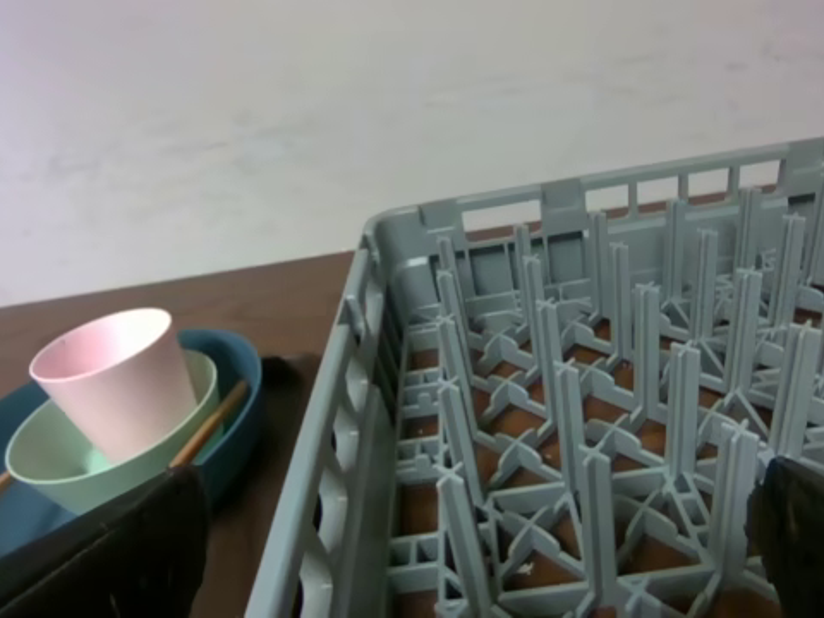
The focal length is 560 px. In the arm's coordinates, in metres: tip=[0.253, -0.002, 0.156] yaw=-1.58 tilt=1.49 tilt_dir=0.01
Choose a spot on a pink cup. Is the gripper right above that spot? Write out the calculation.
Pink cup: at (109, 378)
Spot straight below the gripper: below the picture
Gap right in the picture ≈ -0.218 m
Gap up in the picture ≈ 0.178 m
Picture right, in the arm's axes = (cos(yaw), sin(yaw)) = (cos(-1.58), sin(-1.58)) = (-0.009, -1.000)
Picture up, in the arm's axes = (-sin(yaw), cos(yaw)) = (1.000, -0.009)
Move = gap right * picture right + gap up * picture up = -0.218 * (-0.009, -1.000) + 0.178 * (1.000, -0.009) = (0.180, 0.216) m
Goal = tip + move = (0.253, -0.002) + (0.180, 0.216) = (0.433, 0.214) m
Distance to move = sqrt(0.180^2 + 0.216^2) = 0.281 m
Lined up (within 0.02 m)? 0.281 >= 0.02, so no
